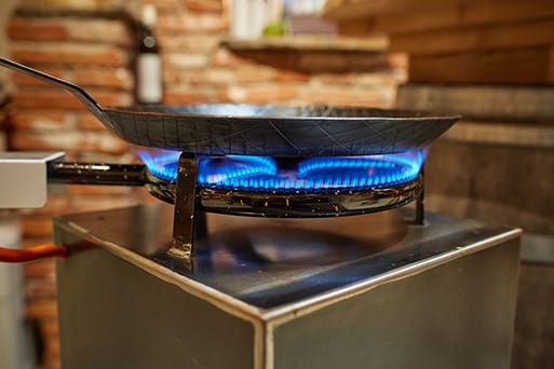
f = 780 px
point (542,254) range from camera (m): 1.28
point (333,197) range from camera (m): 0.93
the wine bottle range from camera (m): 2.14
